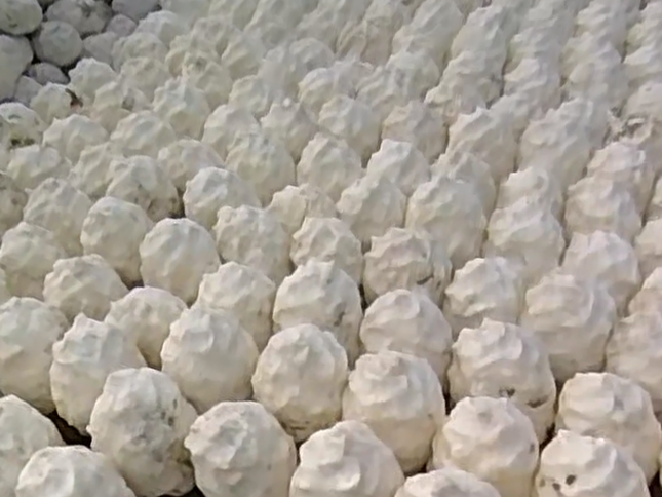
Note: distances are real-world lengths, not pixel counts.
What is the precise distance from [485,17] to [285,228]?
1.848 ft

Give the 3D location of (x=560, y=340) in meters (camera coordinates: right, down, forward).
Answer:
(0.211, 0.085, 0.725)

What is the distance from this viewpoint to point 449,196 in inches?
32.87

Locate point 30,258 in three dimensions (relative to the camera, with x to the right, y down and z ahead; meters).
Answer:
(-0.320, 0.010, 0.784)

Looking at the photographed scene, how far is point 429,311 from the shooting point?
716 millimetres

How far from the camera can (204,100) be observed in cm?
104.5

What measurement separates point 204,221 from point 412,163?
254 mm

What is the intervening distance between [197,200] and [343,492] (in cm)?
40.3

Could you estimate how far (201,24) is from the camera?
1218mm

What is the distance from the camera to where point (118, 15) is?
1.259 metres

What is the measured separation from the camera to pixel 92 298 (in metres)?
0.750

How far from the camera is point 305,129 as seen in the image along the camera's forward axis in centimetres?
98.3

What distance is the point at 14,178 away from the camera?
883 mm

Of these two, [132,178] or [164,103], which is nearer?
[132,178]

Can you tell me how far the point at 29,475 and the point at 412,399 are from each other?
31.1 centimetres

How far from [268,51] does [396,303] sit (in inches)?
22.09

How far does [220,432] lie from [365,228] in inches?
13.37

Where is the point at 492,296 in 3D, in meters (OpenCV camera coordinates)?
(0.154, 0.046, 0.751)

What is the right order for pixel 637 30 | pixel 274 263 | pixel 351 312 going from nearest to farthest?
pixel 351 312
pixel 274 263
pixel 637 30

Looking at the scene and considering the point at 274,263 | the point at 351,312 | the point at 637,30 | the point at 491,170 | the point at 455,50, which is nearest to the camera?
the point at 351,312

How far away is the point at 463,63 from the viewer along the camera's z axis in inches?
42.45

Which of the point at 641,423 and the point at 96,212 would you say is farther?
the point at 96,212

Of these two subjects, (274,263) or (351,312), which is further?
(274,263)
